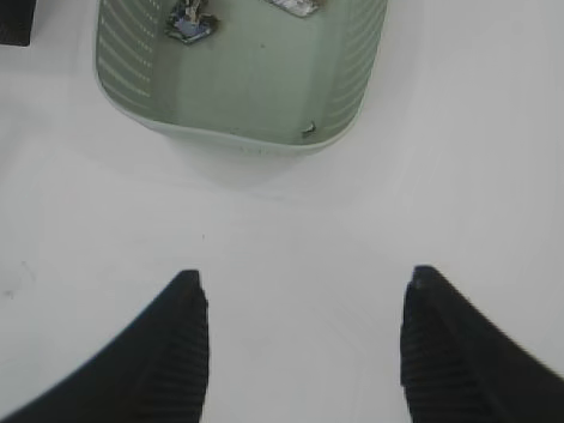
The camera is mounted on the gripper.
farther one between the point at (287, 131) and the point at (165, 363) = The point at (287, 131).
sensor-to-basket near (132, 29) distance = 36.0 centimetres.
distance camera to the point at (529, 161) = 41.0 centimetres.
the basket near (132, 29) / the point at (194, 363) distance = 29.9 centimetres.
estimated depth of the point at (194, 363) = 10.6 centimetres.
viewer distance to the point at (213, 285) = 39.4 centimetres.
the point at (213, 88) depth from viewpoint = 40.7 centimetres.
the point at (19, 349) camera range = 38.7 centimetres.
